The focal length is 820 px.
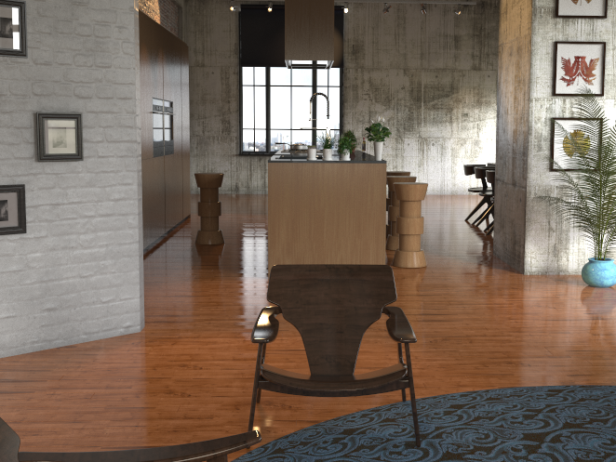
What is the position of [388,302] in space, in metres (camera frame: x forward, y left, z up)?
(4.72, -0.46, -0.41)

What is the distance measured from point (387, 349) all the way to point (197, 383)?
147 cm

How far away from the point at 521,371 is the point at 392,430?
1.44 meters

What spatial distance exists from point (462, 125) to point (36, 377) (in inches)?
627

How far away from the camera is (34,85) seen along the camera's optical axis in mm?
5792

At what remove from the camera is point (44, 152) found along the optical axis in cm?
585

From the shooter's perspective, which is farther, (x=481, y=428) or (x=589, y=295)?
(x=589, y=295)

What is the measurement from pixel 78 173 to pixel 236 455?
2836 millimetres

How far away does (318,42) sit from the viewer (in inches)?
437

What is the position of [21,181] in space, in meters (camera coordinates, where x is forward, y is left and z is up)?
(5.80, 1.97, 0.34)

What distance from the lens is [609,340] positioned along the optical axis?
619 cm

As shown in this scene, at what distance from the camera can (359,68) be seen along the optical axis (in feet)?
64.7

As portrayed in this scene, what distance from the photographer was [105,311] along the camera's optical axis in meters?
6.32

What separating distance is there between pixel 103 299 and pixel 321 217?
301cm

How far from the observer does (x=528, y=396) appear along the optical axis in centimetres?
490

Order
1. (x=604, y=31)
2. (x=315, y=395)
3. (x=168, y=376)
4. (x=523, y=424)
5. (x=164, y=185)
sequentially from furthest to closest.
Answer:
(x=164, y=185) → (x=604, y=31) → (x=168, y=376) → (x=523, y=424) → (x=315, y=395)

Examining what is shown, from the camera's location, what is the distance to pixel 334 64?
19.6 m

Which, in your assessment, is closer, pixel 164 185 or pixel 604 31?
pixel 604 31

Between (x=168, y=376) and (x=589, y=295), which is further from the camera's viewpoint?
(x=589, y=295)

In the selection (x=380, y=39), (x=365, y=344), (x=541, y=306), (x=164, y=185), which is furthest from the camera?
(x=380, y=39)

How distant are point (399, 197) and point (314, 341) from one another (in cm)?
502

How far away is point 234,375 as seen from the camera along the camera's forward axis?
538 centimetres

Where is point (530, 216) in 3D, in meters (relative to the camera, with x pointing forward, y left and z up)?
(8.94, -2.45, 0.16)
